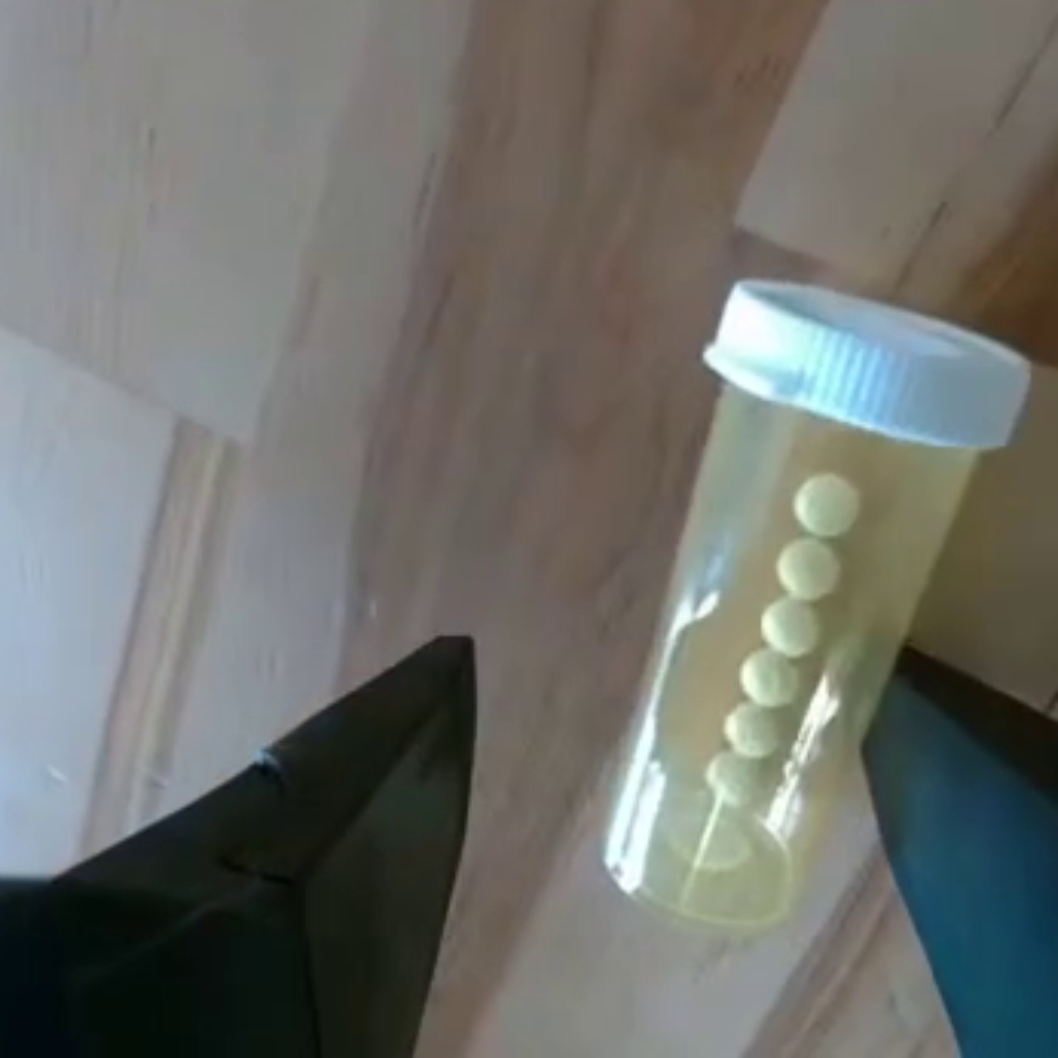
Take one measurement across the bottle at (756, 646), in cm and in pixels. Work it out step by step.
Actual span ≈ 6.4 cm
Endpoints: (653, 906), (891, 309)
Apparent span = √((891 - 653)² + (906 - 309)²) = 643 px
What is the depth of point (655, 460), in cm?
10.4
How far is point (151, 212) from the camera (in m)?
0.111
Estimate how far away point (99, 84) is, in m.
0.109
